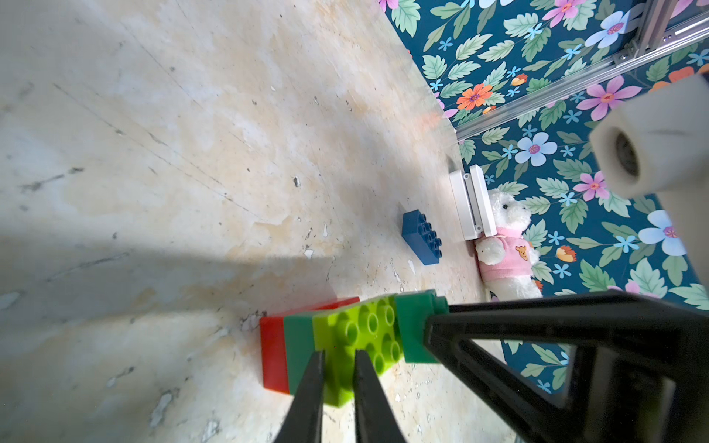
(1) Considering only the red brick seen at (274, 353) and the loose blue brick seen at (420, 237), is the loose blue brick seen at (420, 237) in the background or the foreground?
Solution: the background
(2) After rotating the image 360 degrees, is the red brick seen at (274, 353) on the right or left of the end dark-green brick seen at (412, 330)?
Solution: left
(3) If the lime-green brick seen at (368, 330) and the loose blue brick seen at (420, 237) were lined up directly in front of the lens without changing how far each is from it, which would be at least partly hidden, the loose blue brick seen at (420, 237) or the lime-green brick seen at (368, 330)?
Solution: the loose blue brick
